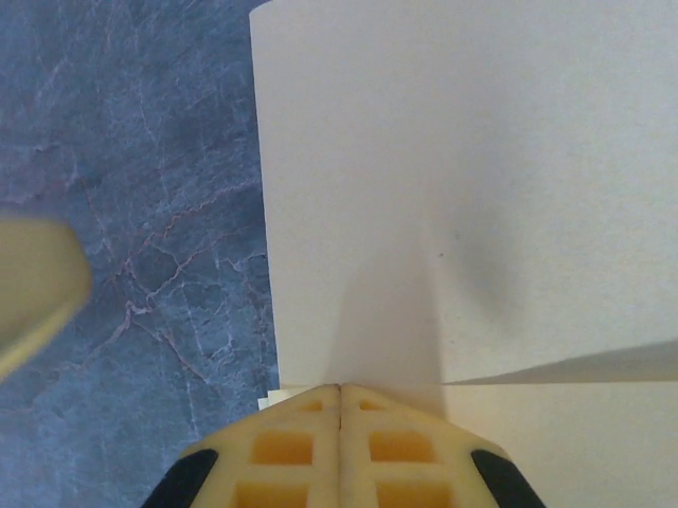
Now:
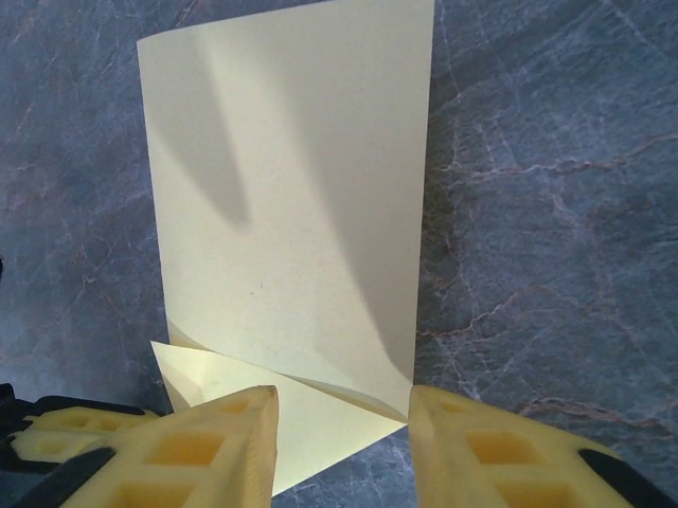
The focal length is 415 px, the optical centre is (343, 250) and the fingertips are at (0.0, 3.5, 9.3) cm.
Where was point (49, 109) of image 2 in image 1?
[89, 66]
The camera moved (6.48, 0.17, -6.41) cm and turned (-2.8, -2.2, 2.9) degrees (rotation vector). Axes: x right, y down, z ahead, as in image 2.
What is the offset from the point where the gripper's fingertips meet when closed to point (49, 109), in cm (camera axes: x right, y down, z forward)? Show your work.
Same point in image 1: (89, 66)
Lens distortion: small
Corrected for the turn = (89, 66) rotated by (2.8, 2.2, -2.9) degrees = (96, 59)
Disparity in y = 59 − 109 = -50 px
Pixels from centre = 59 − 250 = -191 px
Depth = (focal length × move down − pixels from centre × move ahead) / disparity = (415 × 0.17 − (-191) × (-6.41)) / (-50) = (70.55 − 1224.31) / (-50) = -1153.76 / (-50) = 23.1 cm
Right of the camera ≈ -16.6 cm
Down from the camera ≈ -7.9 cm
From the fingertips = (right, down, depth) − fingertips = (-16.6, -7.9, 23.1) − (0.0, 3.5, 9.3) = (-16.6, -11.4, 13.8) cm
Would the fingertips close on that exact spot? no
